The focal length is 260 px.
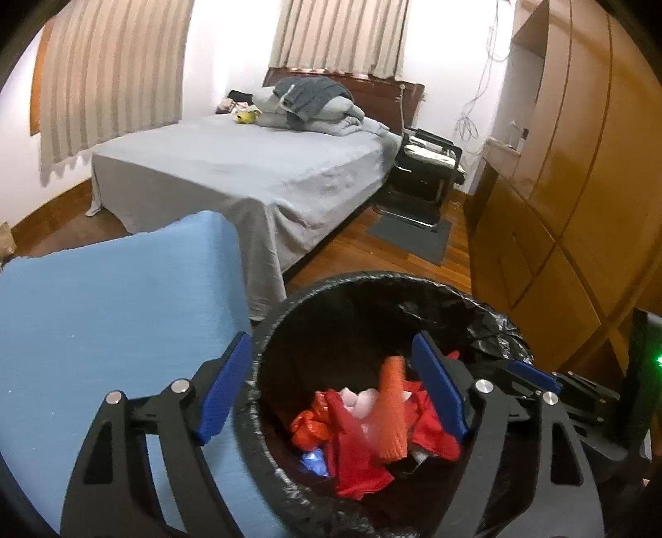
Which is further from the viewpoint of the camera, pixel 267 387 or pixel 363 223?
pixel 363 223

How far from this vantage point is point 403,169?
1.506 meters

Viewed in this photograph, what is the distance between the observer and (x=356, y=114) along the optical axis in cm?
159.7

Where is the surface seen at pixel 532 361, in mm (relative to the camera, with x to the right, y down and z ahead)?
(242, 109, 225)

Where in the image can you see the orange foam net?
(391, 414)

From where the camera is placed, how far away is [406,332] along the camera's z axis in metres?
0.353

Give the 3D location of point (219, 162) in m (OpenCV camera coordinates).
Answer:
(-0.402, -0.383, 0.777)

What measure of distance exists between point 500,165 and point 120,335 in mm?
1878

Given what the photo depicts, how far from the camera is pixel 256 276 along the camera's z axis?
2.456 feet

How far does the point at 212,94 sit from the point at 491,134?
303.4 cm

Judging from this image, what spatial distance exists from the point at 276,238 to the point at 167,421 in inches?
28.01

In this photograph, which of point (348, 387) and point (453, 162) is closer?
point (348, 387)

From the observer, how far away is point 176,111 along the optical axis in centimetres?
184.4

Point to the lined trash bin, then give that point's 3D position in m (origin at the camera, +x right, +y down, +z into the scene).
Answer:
(331, 286), at (-0.003, 0.017, 0.299)

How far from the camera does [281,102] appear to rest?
137.5 centimetres

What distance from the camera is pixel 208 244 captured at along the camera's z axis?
13.94 inches

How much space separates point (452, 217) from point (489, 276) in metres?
1.068

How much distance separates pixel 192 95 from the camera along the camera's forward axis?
196.7 centimetres

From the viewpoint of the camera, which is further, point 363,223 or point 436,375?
point 363,223
